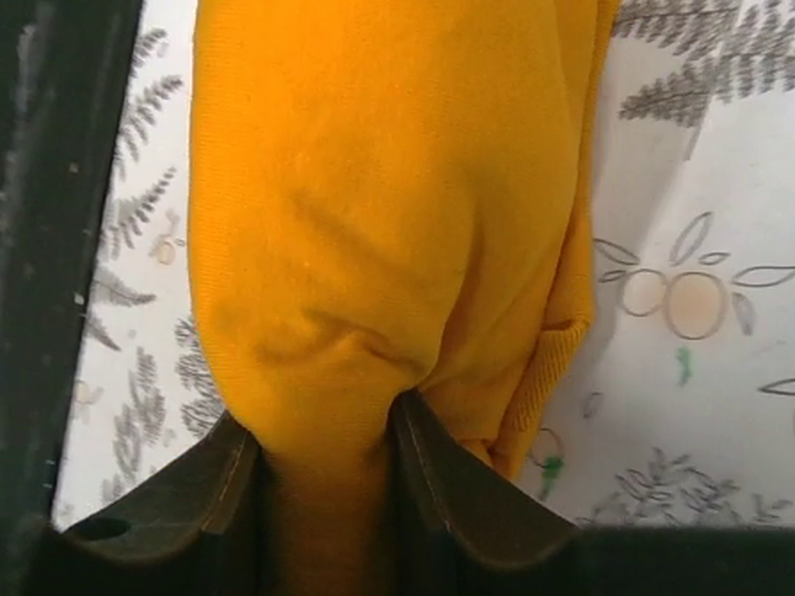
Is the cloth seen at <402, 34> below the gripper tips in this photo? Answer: no
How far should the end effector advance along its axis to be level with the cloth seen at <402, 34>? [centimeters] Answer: 1.3
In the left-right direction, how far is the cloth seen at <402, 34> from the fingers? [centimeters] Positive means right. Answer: 1.0
